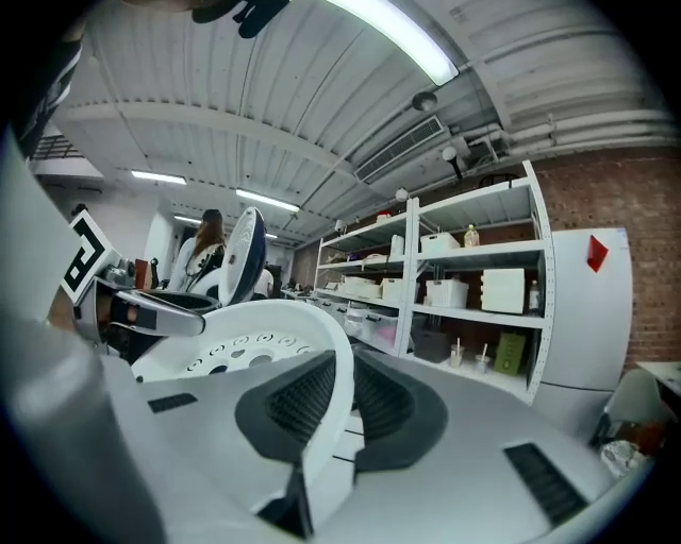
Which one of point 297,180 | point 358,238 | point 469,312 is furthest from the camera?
point 297,180

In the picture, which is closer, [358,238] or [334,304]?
[334,304]

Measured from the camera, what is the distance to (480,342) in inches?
45.52

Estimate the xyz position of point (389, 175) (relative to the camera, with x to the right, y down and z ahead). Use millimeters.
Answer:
(558, -1213, 1791)

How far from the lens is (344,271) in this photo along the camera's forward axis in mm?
2825

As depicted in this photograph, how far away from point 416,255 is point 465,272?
25.36 inches

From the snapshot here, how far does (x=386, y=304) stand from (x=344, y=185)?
2.191 meters

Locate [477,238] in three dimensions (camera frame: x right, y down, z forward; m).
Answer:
(0.933, -0.246, 0.940)

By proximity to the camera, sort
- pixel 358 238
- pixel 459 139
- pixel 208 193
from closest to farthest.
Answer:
pixel 459 139
pixel 358 238
pixel 208 193

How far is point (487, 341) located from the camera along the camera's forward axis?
1.103 m

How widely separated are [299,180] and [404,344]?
2879 mm

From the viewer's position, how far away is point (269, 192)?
2981 mm

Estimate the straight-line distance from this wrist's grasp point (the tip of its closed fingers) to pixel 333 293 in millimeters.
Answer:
2210

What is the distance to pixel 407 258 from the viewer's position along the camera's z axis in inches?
51.74

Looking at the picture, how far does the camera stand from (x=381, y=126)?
139.0 cm

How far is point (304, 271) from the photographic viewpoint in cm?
521.7

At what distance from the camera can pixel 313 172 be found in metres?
2.328

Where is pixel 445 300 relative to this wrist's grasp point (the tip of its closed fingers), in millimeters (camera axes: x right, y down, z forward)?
(764, 151, 991)

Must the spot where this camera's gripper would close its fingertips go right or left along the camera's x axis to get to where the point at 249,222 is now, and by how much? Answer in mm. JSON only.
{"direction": "left", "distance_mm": 256}

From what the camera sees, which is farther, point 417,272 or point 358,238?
point 358,238

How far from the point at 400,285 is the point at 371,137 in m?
1.731

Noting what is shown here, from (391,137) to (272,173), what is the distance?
1.976m

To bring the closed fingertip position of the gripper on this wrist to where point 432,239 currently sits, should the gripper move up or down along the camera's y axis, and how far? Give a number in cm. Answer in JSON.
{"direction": "up", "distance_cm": 31.9}

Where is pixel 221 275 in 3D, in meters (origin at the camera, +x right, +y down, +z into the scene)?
(-0.379, 0.008, 0.427)

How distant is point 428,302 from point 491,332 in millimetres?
724

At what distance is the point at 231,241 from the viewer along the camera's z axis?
447mm

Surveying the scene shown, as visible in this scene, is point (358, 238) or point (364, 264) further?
point (358, 238)
